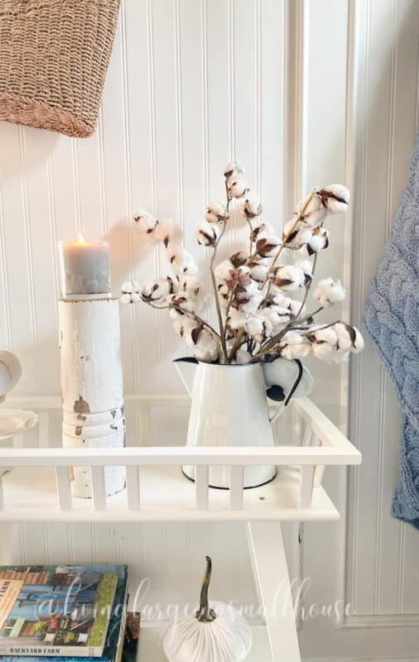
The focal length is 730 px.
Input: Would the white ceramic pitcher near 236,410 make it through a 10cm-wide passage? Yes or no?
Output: No
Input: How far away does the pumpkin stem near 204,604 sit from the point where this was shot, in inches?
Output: Depth: 47.5in.
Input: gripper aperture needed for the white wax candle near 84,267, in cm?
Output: Something like 7.3cm.
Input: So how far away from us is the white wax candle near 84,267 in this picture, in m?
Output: It's roughly 1.080m from the lens.
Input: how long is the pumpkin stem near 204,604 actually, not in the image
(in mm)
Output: Roughly 109mm at its longest.
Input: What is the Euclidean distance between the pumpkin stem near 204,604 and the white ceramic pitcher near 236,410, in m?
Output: Around 0.354m.
